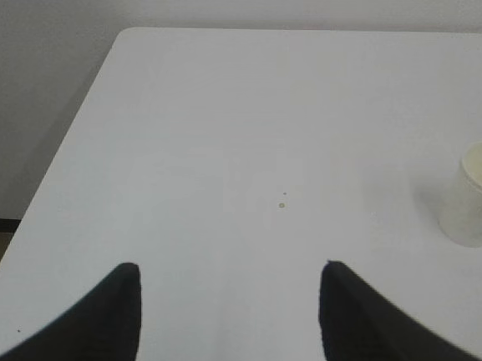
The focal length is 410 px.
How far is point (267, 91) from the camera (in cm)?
58.9
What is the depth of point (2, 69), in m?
0.837
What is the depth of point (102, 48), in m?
0.776
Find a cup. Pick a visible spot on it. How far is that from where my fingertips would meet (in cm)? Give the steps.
Where the fingertips would meet: pixel (230, 293), depth ~ 12.0 cm
Cup: pixel (465, 215), depth ~ 38.2 cm
Forward = object depth - fingertip depth = 38.2 - 12.0 = 26.2 cm
Right of the fingertips ~ 22.1 cm
Down from the fingertips ~ -0.4 cm
Distance = sqrt(forward**2 + right**2 + down**2) = sqrt(26.2**2 + 22.1**2 + (-0.4)**2) = 34.3 cm
